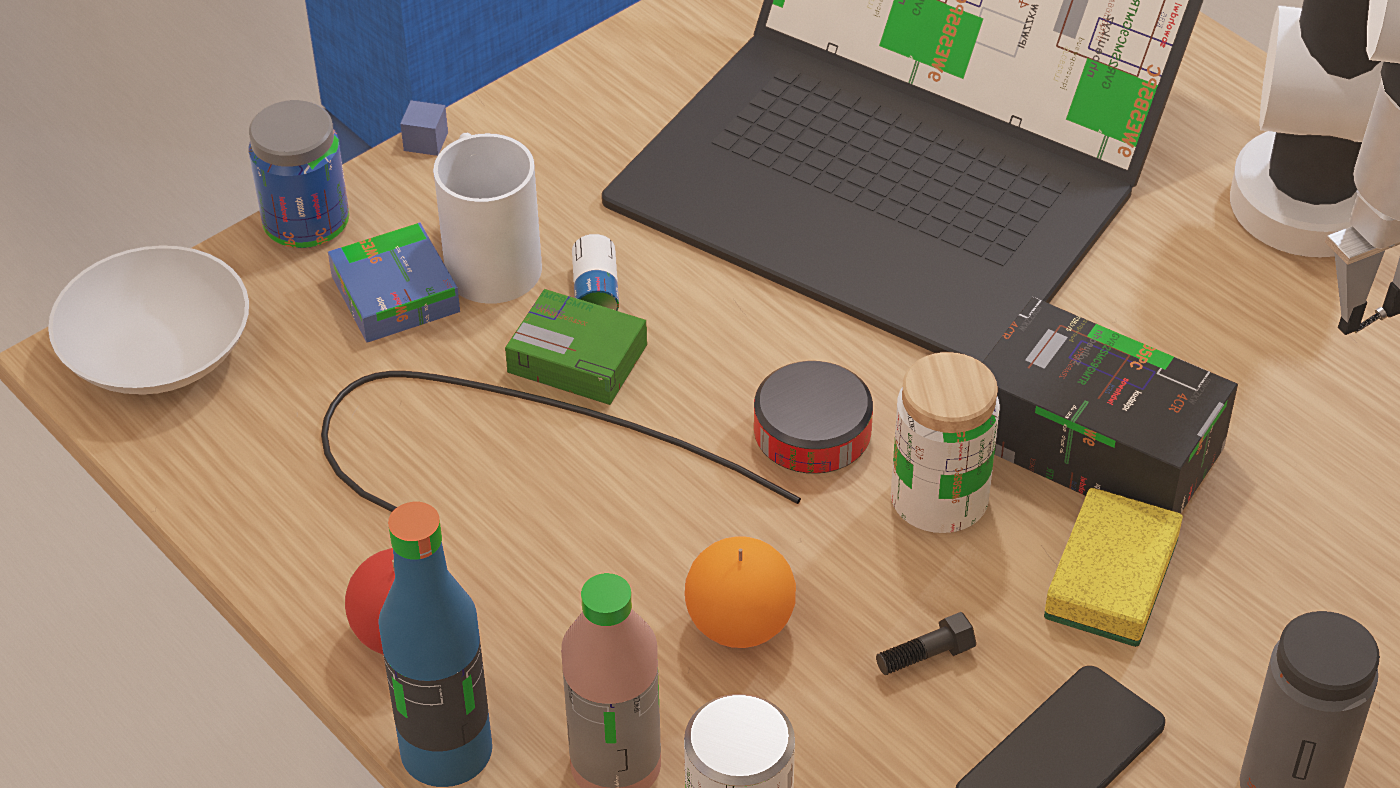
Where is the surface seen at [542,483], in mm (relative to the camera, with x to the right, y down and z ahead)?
(-112, 64, 1803)

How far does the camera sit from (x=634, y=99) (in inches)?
82.02

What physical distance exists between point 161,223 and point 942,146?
1.317m

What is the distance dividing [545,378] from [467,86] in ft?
3.987

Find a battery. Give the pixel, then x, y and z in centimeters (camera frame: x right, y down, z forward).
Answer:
[595,271], at (-7.8, -9.2, 190.1)

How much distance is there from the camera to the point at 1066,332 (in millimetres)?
1804

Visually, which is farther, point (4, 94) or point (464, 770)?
point (4, 94)

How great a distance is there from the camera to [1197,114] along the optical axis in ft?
6.774

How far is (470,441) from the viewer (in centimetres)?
183.1

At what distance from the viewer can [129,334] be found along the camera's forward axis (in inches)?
74.83

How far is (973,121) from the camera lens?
6.704ft

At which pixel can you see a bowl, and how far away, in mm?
[149,319], 1911 mm

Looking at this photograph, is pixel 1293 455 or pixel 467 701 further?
pixel 1293 455

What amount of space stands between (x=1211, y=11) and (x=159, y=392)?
1866 mm

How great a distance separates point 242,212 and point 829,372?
139.8 centimetres

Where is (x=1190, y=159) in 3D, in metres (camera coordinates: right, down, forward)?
(0.392, -0.187, 2.028)

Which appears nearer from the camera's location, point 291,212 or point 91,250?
point 291,212

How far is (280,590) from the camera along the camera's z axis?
5.708 ft

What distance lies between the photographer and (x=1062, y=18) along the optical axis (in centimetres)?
199.5
